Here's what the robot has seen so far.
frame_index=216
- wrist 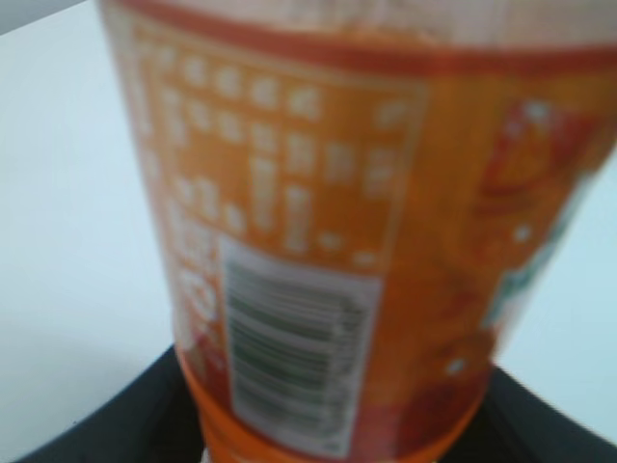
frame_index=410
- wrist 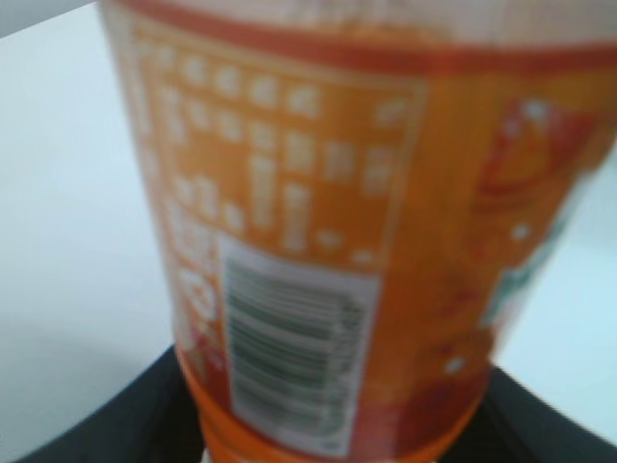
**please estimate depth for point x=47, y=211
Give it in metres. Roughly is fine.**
The camera is separated from point x=47, y=211 by 0.22 m.

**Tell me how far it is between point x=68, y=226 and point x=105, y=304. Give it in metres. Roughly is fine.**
Going straight from point x=68, y=226 to point x=105, y=304 covers 0.05 m.

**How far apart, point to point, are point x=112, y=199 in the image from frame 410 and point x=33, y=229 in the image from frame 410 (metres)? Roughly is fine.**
Measured in 3D, the distance from point x=112, y=199 in the image from frame 410 to point x=33, y=229 in the image from frame 410 is 0.04 m.

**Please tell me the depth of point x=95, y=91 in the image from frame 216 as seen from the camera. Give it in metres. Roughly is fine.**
From where the picture was taken, point x=95, y=91 in the image from frame 216 is about 0.29 m away.

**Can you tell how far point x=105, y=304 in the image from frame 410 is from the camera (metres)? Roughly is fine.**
The distance between the lens and point x=105, y=304 in the image from frame 410 is 0.19 m.

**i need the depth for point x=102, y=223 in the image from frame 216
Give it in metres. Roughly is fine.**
The camera sees point x=102, y=223 in the image from frame 216 at a depth of 0.22 m.

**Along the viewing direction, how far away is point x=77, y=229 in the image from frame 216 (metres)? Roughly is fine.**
The camera depth at point x=77, y=229 in the image from frame 216 is 0.22 m.

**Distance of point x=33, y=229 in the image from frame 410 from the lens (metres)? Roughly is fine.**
Measured from the camera, point x=33, y=229 in the image from frame 410 is 0.21 m away.

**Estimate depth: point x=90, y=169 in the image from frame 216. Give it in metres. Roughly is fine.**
Seen from the camera, point x=90, y=169 in the image from frame 216 lies at a depth of 0.25 m.

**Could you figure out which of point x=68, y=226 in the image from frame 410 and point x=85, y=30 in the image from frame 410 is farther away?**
Between point x=68, y=226 in the image from frame 410 and point x=85, y=30 in the image from frame 410, the greater distance from the camera belongs to point x=85, y=30 in the image from frame 410.

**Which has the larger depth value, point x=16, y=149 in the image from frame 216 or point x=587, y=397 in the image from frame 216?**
Checking point x=16, y=149 in the image from frame 216 against point x=587, y=397 in the image from frame 216, the farther from the camera turns out to be point x=16, y=149 in the image from frame 216.

